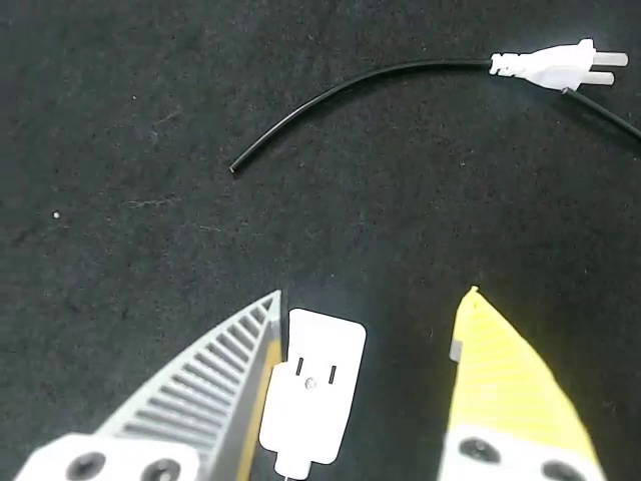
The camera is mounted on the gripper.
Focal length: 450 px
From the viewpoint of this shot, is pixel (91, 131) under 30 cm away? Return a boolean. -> True
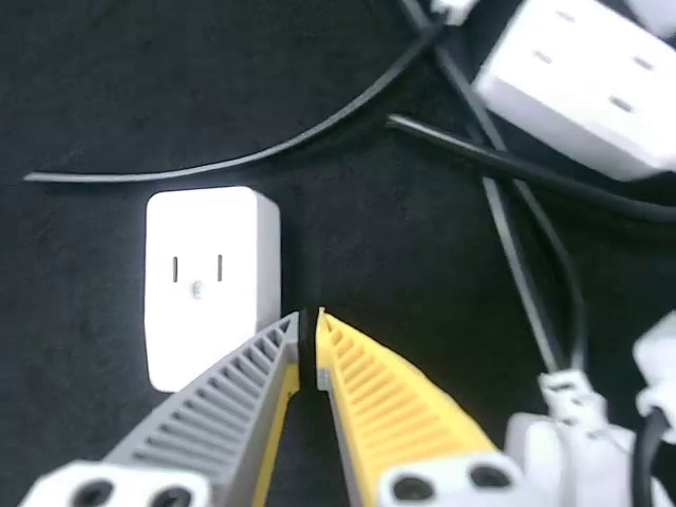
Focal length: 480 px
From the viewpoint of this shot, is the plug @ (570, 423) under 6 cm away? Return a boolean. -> False
